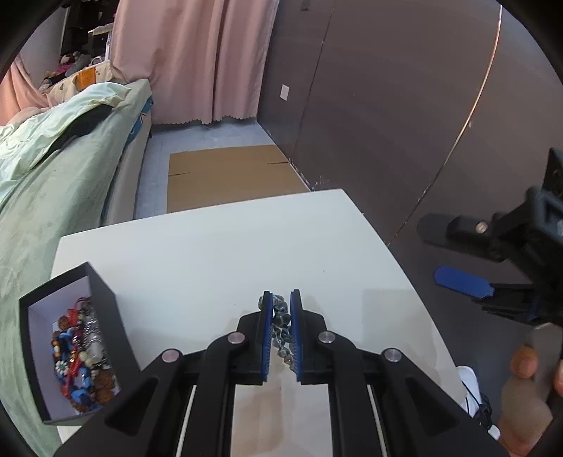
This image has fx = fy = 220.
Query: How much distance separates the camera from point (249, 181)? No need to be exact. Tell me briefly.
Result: Around 105 centimetres.
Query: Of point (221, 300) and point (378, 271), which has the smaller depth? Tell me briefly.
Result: Should be point (221, 300).
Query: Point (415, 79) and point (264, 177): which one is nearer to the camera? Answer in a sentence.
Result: Pretty sure it's point (415, 79).
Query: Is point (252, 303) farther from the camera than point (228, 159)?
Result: No.
